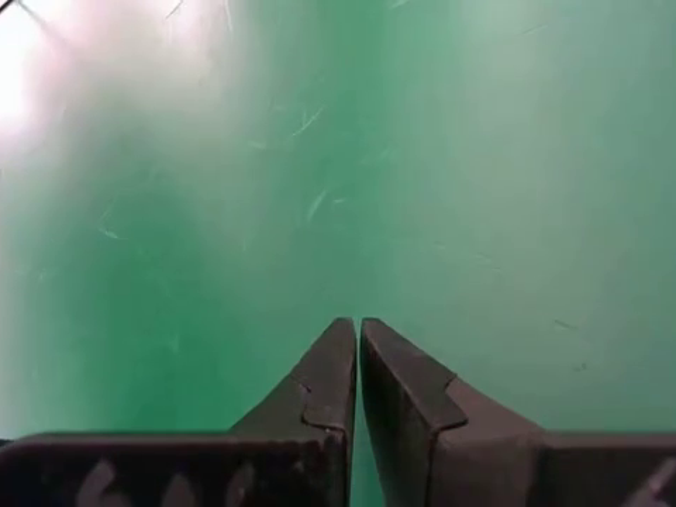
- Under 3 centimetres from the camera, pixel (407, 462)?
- no
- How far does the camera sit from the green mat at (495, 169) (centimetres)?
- ~13.2 centimetres
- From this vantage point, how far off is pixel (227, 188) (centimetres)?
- ~16.9 centimetres
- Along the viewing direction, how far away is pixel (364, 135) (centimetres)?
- ~15.5 centimetres
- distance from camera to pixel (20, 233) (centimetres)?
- ~20.9 centimetres
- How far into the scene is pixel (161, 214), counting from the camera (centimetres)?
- ~17.7 centimetres
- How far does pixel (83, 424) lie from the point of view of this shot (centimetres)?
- ~14.8 centimetres
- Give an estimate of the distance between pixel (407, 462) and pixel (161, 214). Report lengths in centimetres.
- ~14.3 centimetres
